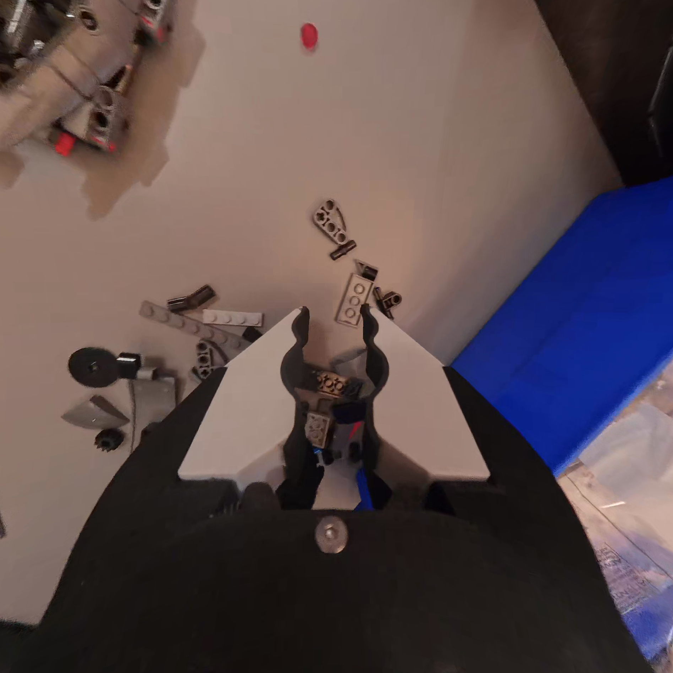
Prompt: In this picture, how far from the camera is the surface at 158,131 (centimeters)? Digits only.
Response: 13

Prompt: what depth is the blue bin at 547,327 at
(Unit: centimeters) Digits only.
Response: 16

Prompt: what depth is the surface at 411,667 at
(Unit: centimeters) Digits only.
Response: 4

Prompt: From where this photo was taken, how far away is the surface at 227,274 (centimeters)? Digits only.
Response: 16

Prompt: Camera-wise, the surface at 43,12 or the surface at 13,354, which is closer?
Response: surface at 43,12

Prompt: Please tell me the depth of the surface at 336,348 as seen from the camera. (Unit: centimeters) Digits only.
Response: 19

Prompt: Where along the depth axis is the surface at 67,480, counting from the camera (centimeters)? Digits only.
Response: 18

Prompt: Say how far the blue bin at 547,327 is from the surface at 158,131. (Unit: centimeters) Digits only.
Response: 22

